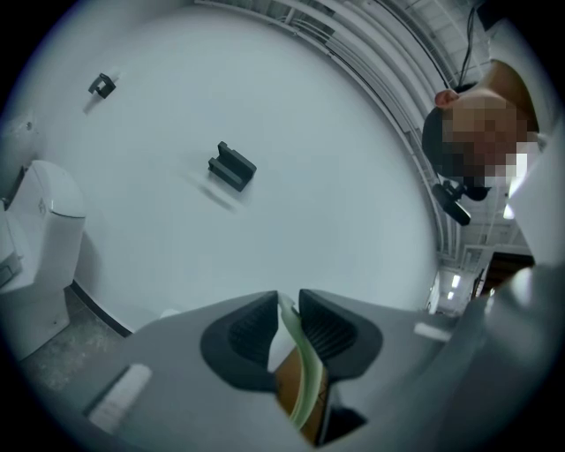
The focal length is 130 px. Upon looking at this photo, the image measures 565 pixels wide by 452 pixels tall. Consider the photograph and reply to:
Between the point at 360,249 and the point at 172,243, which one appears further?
the point at 360,249

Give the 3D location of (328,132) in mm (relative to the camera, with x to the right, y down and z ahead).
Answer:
(261, -563, 682)

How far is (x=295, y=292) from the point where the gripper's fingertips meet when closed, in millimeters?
609

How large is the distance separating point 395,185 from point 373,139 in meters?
0.46

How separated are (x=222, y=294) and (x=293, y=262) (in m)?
0.36

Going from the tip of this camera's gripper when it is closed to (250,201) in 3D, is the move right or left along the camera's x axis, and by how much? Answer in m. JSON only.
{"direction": "left", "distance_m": 0.158}

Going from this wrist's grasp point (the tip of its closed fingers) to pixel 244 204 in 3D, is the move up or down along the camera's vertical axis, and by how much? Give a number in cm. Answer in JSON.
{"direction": "up", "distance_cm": 14.6}

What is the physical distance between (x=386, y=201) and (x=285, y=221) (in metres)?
0.87

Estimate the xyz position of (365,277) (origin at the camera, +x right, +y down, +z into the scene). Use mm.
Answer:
(569, 369, 833)

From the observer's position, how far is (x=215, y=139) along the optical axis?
48.2 centimetres

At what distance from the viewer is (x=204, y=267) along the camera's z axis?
491mm

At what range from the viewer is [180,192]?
1.465 feet

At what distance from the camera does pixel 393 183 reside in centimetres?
94.5

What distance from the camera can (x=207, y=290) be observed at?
1.627ft

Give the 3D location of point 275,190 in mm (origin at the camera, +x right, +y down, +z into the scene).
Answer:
(-43, -163, 587)

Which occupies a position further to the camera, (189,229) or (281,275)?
(281,275)

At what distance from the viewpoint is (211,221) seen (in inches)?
19.64

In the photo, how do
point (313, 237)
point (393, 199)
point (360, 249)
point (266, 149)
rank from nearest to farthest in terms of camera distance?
1. point (266, 149)
2. point (313, 237)
3. point (360, 249)
4. point (393, 199)

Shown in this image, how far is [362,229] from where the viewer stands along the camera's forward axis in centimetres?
79.4

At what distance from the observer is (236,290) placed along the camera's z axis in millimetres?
540

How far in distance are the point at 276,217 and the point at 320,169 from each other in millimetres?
356

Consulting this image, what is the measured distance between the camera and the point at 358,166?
77.4 cm

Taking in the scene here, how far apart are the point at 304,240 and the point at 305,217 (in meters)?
0.11

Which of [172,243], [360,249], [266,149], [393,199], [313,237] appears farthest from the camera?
[393,199]

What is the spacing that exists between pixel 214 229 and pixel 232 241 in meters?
0.09

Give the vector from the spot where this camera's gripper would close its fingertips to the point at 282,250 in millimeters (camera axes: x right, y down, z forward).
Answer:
(-24, 59, 498)
